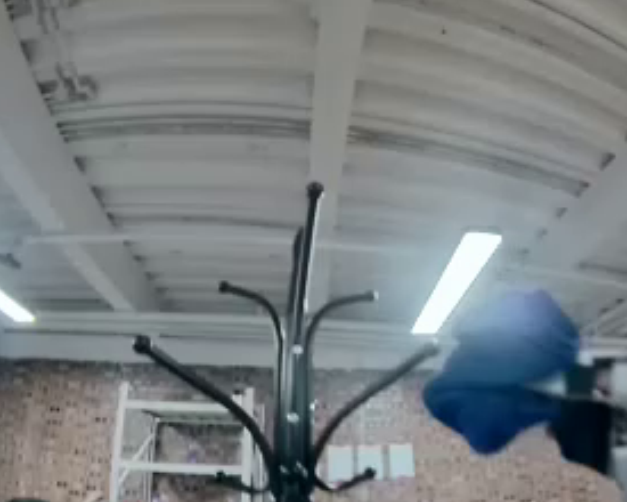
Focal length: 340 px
Which is the more distant of the surface at (338, 135) and the surface at (384, 206)? Tell me briefly. I think the surface at (384, 206).
Estimate how far from the lens the surface at (320, 277) is. Tell me briefly. Estimated at 2.26 metres.
Who's farther from the camera here, the surface at (493, 144) or the surface at (436, 240)? Tell me briefly. The farther one is the surface at (436, 240).
Could you estimate how far the surface at (418, 436) is from the camera? Tell me briefly. The surface at (418, 436) sits about 2.44 metres away.
